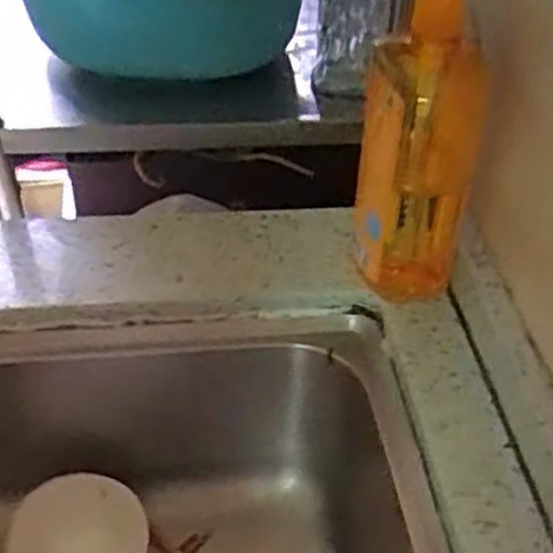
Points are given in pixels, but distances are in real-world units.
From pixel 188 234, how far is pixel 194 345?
4.13 inches

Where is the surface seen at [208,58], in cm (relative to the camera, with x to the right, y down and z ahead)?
(-6.1, -19.9, 75.7)

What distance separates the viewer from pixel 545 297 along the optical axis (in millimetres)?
618

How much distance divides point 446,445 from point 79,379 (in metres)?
0.333

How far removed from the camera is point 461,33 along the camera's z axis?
1.729 feet

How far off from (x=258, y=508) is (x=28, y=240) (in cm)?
30.8

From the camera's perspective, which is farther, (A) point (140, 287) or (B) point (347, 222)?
(B) point (347, 222)

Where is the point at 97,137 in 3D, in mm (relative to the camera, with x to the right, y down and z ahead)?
(-162, -125, 746)

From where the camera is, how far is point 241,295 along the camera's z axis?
2.105 feet

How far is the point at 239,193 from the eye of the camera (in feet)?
2.668

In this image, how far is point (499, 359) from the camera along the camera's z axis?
1.801 ft

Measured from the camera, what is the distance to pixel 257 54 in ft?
2.547

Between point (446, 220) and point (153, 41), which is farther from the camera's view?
point (153, 41)

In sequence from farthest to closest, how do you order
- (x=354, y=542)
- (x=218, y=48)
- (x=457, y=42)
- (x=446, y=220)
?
1. (x=218, y=48)
2. (x=354, y=542)
3. (x=446, y=220)
4. (x=457, y=42)

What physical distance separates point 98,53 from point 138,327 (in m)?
0.280

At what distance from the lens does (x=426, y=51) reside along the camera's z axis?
1.756 ft

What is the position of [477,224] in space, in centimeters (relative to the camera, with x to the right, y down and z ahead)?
(15.6, -4.1, 61.6)

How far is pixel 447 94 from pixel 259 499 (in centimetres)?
38.8

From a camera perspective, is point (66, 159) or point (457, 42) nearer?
point (457, 42)

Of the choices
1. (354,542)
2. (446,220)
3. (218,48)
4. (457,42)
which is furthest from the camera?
(218,48)

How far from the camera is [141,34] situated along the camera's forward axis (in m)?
0.710

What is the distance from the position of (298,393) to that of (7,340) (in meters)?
0.239

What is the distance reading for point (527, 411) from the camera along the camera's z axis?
500 mm
